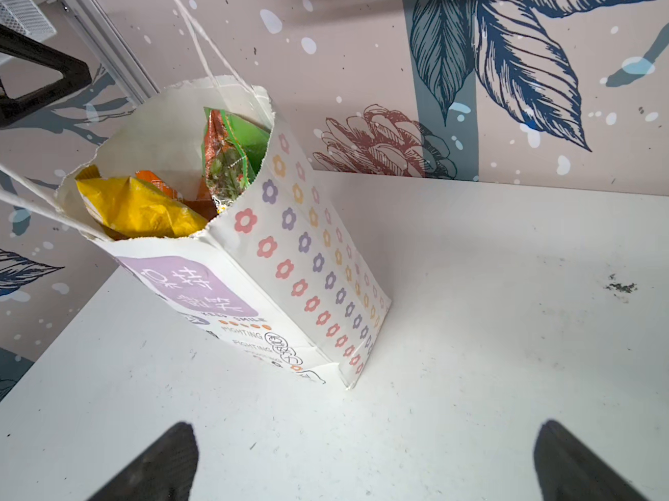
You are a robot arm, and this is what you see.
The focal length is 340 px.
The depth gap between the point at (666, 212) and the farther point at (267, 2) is 10.1 cm.
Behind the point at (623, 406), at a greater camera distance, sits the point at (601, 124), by 9.7 cm.
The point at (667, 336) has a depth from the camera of 31.1 cm.
